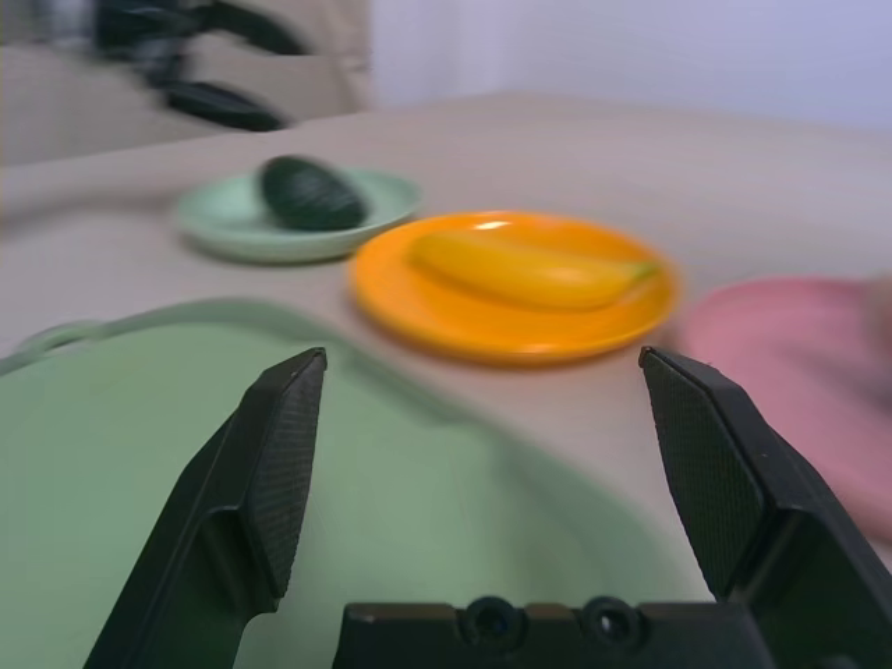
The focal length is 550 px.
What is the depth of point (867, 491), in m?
0.188
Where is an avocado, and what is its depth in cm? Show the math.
Pixel: (304, 194)
Edges: (261, 193), (357, 193)
Size in pixels = 357 - 261 = 96 px
Physical size ≈ 7.0 cm
Depth = focal length * physical size / size in pixels = 550 * 7.0 / 96 = 40.1 cm
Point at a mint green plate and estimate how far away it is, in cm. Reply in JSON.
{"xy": [435, 508], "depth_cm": 20.1}
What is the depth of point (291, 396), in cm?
10.4
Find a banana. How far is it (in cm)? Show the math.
Pixel: (527, 275)
Edges: (410, 252), (629, 291)
Size in pixels = sqrt((629 - 410)^2 + (291 - 252)^2) = 222 px
Physical size ≈ 13.8 cm
Depth = focal length * physical size / size in pixels = 550 * 13.8 / 222 = 34.2 cm
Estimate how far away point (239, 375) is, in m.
0.268
